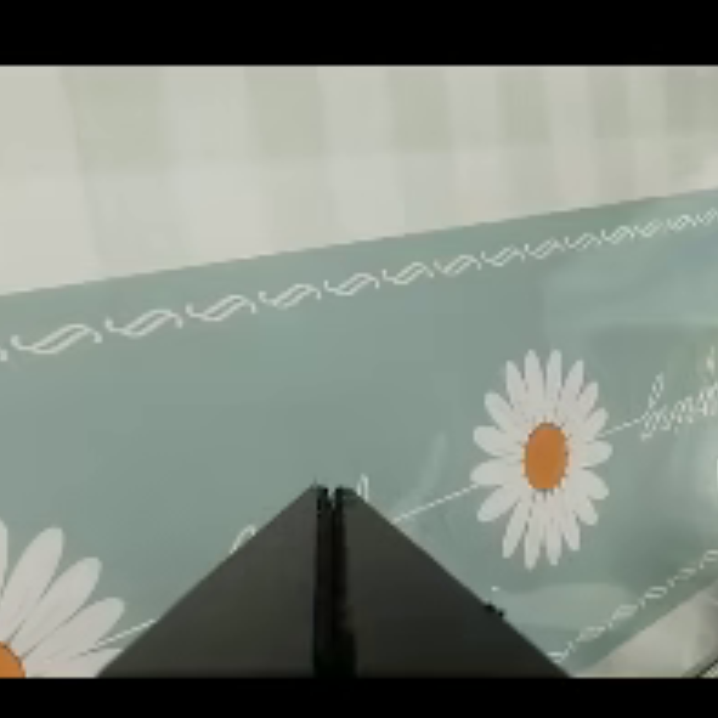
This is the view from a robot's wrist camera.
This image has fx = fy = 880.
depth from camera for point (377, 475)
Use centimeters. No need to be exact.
40

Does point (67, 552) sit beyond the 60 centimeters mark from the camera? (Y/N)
N

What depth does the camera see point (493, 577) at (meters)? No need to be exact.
0.45

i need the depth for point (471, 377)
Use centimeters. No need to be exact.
44

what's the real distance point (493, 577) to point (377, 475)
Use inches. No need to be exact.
4

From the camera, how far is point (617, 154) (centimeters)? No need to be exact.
52

